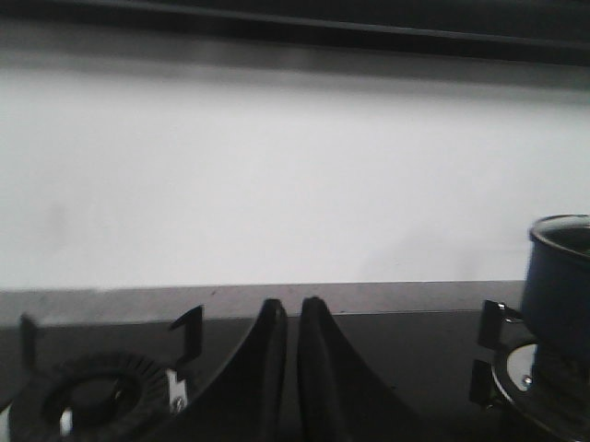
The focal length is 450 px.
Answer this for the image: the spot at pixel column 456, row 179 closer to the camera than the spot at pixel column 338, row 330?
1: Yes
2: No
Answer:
2
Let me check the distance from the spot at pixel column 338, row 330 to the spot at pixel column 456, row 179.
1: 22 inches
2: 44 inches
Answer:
1
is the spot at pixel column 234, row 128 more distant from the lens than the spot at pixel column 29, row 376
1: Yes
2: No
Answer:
1
